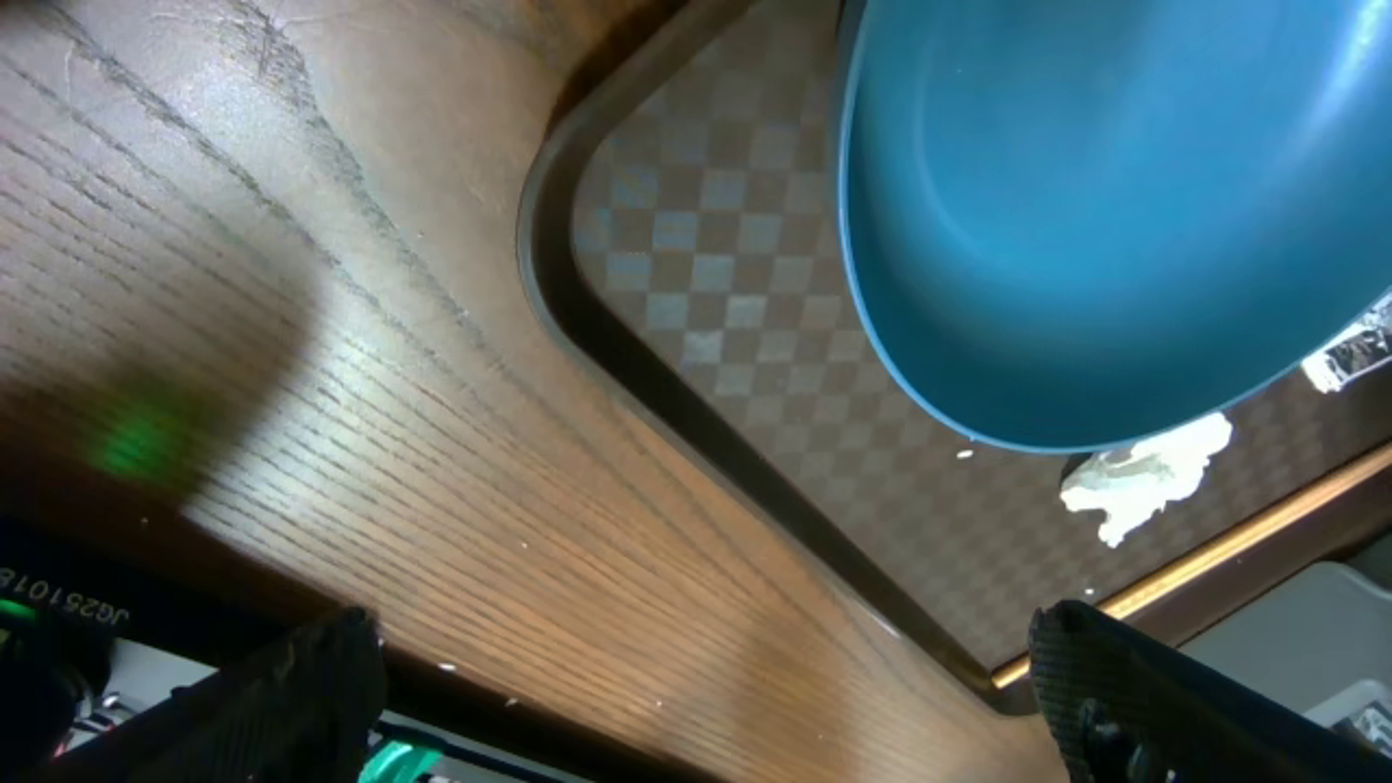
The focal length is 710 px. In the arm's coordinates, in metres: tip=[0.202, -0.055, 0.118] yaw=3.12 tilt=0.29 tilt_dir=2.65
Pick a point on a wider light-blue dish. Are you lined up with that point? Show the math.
Wider light-blue dish: pixel (1114, 155)
Where the gripper would land: (581, 267)
Gap right in the picture ≈ 0.166 m
Gap up in the picture ≈ 0.025 m
Picture right, in the arm's axes = (cos(yaw), sin(yaw)) = (cos(3.12), sin(3.12)) = (-1.000, 0.022)
Picture up, in the arm's axes = (-sin(yaw), cos(yaw)) = (-0.022, -1.000)
Move = gap right · picture right + gap up · picture up = 0.166 · (-1.000, 0.022) + 0.025 · (-0.022, -1.000) = (-0.167, -0.021) m
New position = tip + move = (0.202, -0.055) + (-0.167, -0.021) = (0.035, -0.076) m
Distance to move = √((-0.167)² + (-0.021)²) = 0.168 m
Lined up (within 0.02 m)? 0.168 ≥ 0.02, so no
